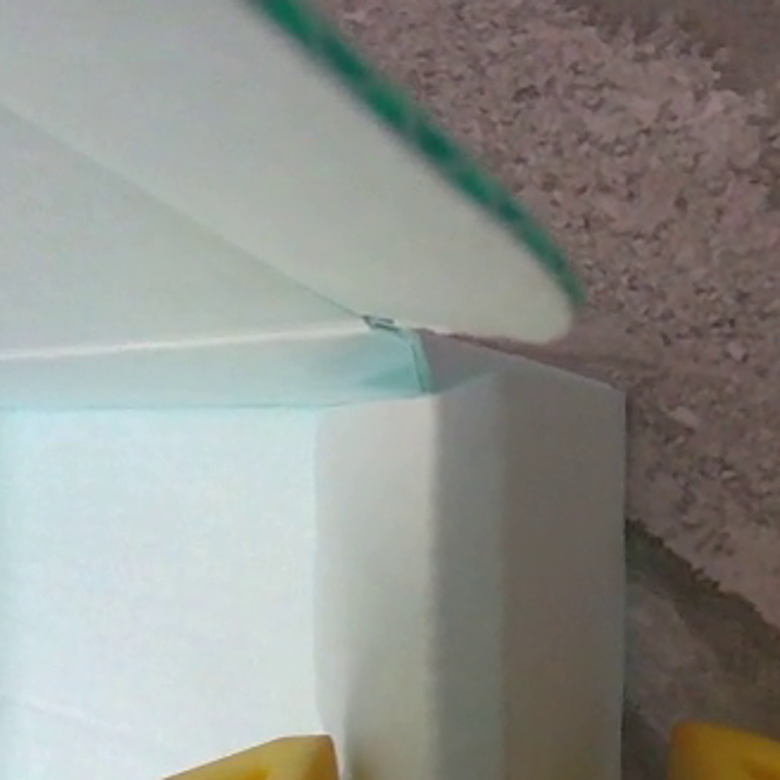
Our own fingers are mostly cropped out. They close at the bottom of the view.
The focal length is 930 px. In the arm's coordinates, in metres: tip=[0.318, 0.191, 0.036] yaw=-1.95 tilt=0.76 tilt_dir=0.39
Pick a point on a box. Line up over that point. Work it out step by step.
Box: pixel (136, 567)
Spot straight below the gripper: (505, 775)
Error right in the image: about -0.084 m
Error up in the image: about 0.017 m
Image right, in the arm's axes = (cos(yaw), sin(yaw)) = (cos(-1.95), sin(-1.95)) = (-0.370, -0.929)
Image up, in the arm's axes = (-sin(yaw), cos(yaw)) = (0.929, -0.370)
Move = error right * image right + error up * image up = -0.084 * (-0.370, -0.929) + 0.017 * (0.929, -0.370) = (0.047, 0.072) m
Target = tip + move = (0.318, 0.191) + (0.047, 0.072) = (0.365, 0.263) m
Length of the move = sqrt(0.047^2 + 0.072^2) = 0.086 m
Lined up already (within 0.02 m)? 0.086 >= 0.02, so no
